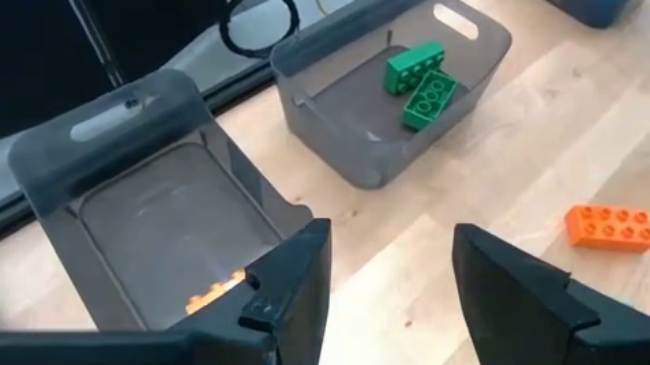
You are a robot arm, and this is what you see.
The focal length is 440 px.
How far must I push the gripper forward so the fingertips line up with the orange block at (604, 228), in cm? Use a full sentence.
The fingertips would draw even with the orange block at (604, 228) after a forward move of 23.7 cm.

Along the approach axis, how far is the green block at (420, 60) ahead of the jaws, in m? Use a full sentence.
Along the gripper's pointing direction, the green block at (420, 60) lies ahead of the fingertips by 0.359 m.

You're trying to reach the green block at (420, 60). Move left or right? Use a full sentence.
In this image, the green block at (420, 60) sits on the gripper's right.

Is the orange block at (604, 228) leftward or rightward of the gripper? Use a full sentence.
To reach the orange block at (604, 228), the hand has to go right.

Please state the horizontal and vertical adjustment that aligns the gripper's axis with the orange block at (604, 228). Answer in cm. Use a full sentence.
The alignment correction needed for the orange block at (604, 228) in the gripper frame is 20.1 cm to the right and 11.4 cm down.

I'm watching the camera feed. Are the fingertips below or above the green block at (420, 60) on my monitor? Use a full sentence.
The fingertips appear below the green block at (420, 60) in the photo.

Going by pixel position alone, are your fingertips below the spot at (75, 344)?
No.

